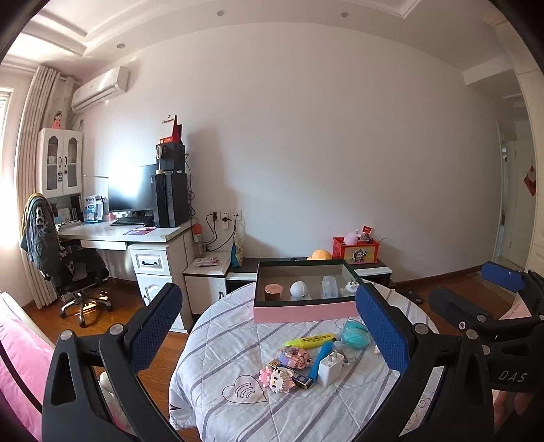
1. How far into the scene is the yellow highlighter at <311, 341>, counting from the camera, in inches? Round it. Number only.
14
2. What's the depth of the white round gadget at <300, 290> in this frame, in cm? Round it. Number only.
46
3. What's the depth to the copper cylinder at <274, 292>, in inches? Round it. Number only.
19
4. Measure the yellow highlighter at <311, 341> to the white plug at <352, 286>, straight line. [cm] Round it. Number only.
19
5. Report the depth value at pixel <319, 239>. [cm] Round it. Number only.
164
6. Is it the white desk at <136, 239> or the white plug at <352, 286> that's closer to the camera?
white plug
